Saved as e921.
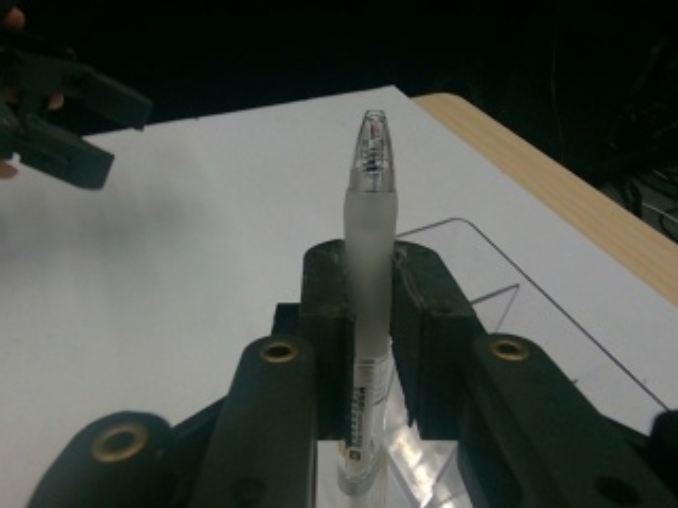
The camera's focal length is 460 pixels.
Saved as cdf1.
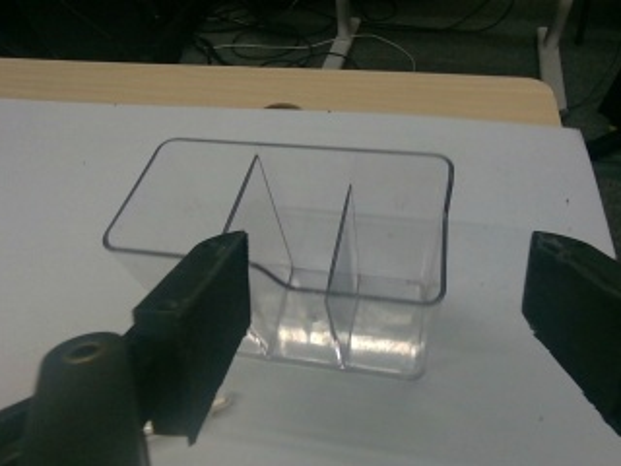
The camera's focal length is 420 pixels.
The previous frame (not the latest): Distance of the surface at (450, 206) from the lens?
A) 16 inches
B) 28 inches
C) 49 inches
A)

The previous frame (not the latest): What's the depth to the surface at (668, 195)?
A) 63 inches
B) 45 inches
A)

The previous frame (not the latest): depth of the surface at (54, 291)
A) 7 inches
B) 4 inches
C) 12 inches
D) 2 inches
C)

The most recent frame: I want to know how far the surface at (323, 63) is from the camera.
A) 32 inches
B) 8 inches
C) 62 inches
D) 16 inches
C)

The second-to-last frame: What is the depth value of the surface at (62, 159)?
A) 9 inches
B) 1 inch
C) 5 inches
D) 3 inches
A)

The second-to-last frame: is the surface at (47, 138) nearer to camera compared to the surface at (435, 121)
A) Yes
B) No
A)

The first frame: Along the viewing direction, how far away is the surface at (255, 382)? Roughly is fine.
2 inches

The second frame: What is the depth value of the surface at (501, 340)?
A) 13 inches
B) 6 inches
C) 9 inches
C)

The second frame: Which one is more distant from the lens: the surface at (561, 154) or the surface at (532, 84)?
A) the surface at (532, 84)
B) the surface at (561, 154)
A)

